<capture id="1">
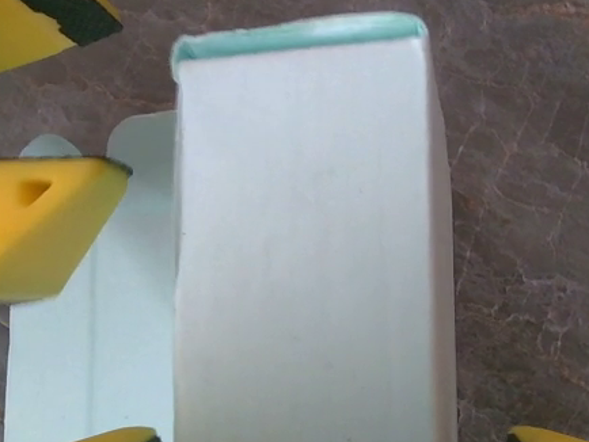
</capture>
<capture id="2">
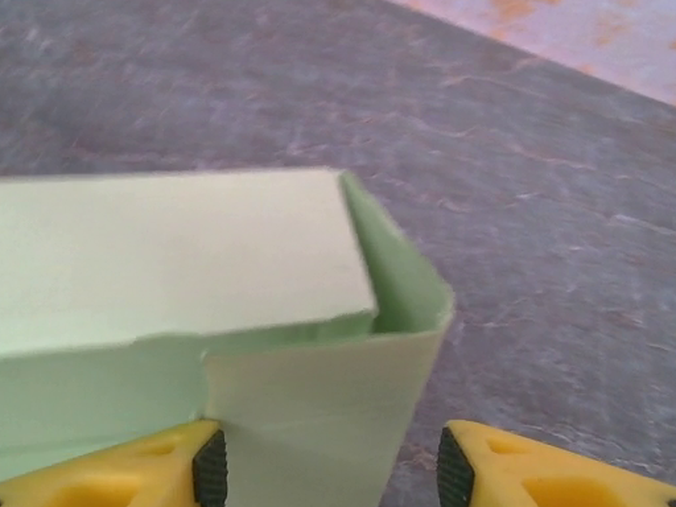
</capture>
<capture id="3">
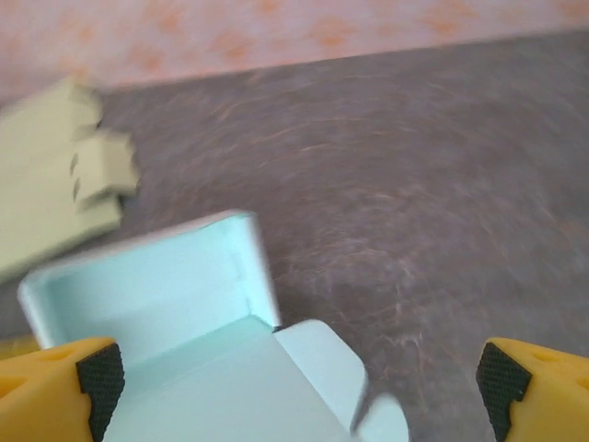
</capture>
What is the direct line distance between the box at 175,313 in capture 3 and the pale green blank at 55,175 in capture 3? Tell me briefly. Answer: ~333 millimetres
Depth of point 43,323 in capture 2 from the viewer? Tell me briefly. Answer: Roughly 79 millimetres from the viewpoint.
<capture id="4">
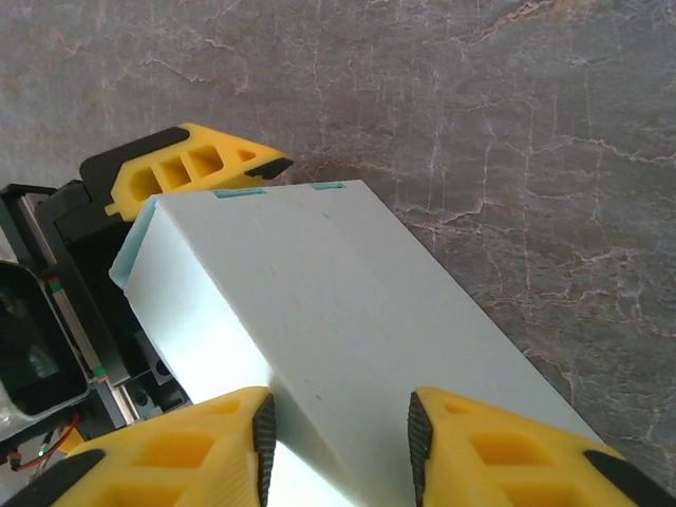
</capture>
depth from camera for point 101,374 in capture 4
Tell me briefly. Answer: Approximately 144 millimetres.
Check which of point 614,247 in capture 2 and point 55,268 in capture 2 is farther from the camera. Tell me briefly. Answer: Point 614,247 in capture 2 is deeper.
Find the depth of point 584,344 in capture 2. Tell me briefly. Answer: Its depth is about 215 millimetres.
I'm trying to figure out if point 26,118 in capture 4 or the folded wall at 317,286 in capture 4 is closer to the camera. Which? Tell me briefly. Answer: The nearer one is the folded wall at 317,286 in capture 4.
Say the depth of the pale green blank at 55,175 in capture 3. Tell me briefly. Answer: That's 491 millimetres.
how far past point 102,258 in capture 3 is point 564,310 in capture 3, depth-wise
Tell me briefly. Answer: Roughly 48 millimetres.
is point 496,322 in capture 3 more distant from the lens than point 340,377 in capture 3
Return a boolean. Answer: True
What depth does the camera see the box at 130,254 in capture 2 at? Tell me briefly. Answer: 89 millimetres.
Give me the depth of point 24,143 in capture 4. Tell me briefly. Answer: About 410 millimetres.
